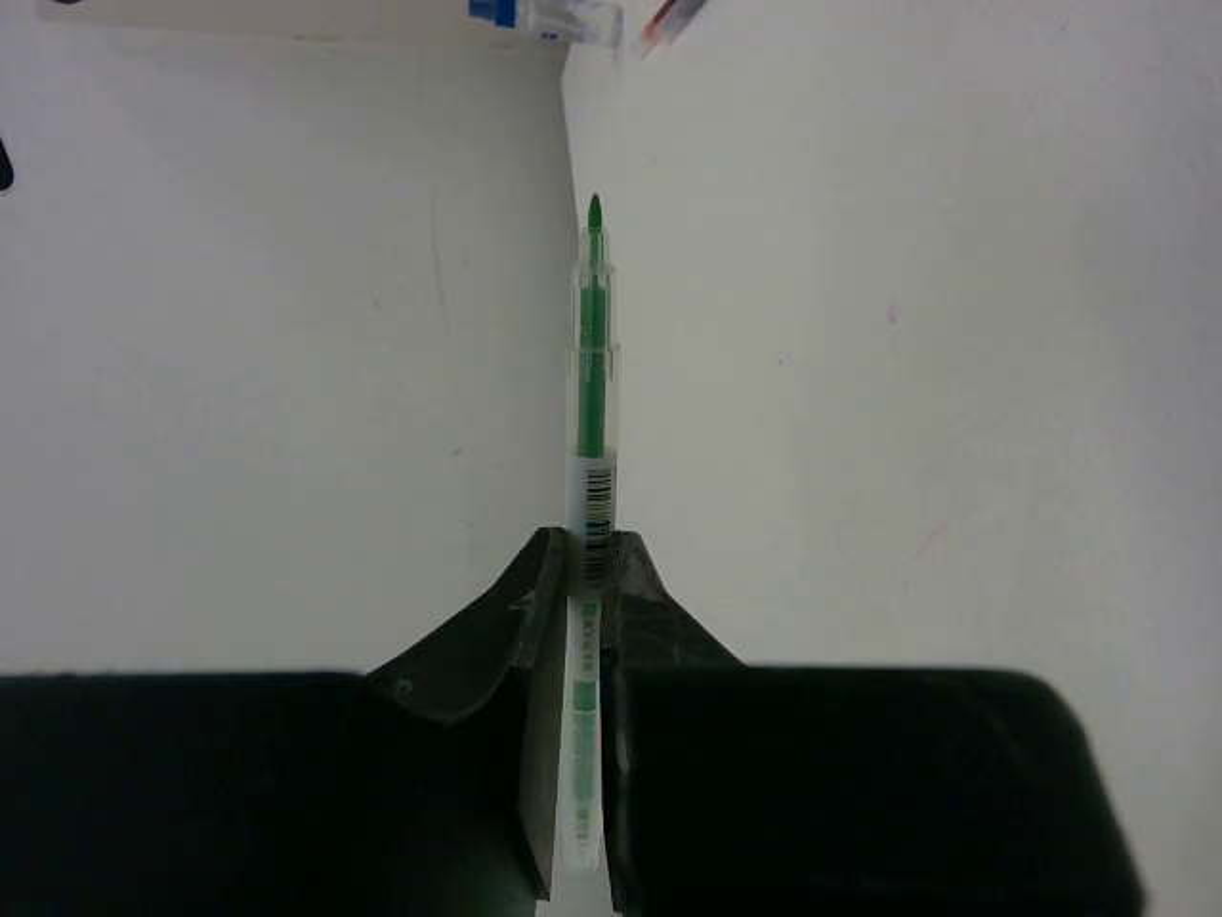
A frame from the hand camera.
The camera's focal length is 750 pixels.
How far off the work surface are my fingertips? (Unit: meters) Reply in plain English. The tips are 0.162 metres up.
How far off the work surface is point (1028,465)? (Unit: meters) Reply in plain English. Its height is 0.000 metres.
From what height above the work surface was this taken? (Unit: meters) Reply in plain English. The camera is at 0.199 metres.
